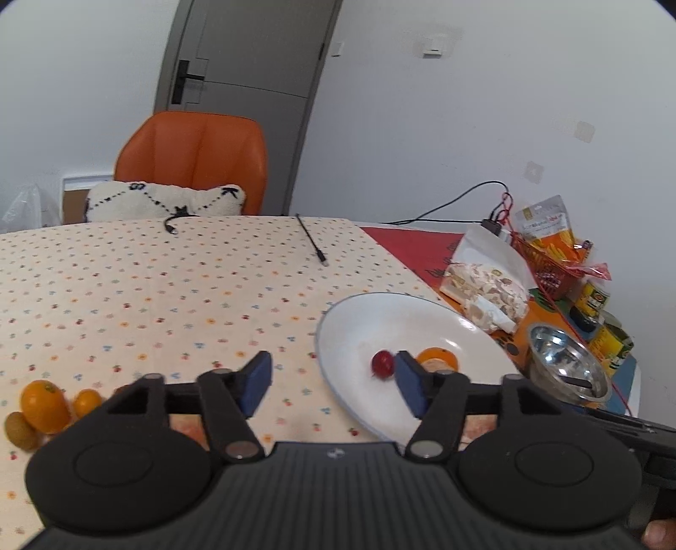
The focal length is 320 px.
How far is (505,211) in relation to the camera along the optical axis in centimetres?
63.1

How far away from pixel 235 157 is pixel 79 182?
1.058 meters

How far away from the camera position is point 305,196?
1.744m

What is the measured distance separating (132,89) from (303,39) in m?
0.947

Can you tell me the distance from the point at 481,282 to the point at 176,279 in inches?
15.99

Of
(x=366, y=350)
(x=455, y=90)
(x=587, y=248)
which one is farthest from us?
(x=455, y=90)

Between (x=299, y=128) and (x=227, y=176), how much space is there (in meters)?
1.022

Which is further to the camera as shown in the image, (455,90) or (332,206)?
(332,206)

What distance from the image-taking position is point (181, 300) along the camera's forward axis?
0.989ft

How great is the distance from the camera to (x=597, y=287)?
0.533 meters

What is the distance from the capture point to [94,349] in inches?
8.23

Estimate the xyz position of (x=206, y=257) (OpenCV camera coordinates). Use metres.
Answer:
(-0.169, -0.033, 0.386)

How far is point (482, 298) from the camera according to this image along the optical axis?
393mm

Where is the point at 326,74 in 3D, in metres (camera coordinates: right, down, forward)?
(-0.052, -1.161, 1.482)

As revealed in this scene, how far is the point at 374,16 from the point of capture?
3.650ft

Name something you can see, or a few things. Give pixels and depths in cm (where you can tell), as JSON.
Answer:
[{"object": "plate", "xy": [380, 313], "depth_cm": 32.7}, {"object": "kiwi", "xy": [23, 432]}, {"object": "orange chair", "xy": [194, 160], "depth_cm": 82.7}, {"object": "red fruit", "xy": [382, 362], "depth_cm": 26.7}]

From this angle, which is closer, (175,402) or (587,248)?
(175,402)

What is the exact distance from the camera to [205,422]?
0.069 metres
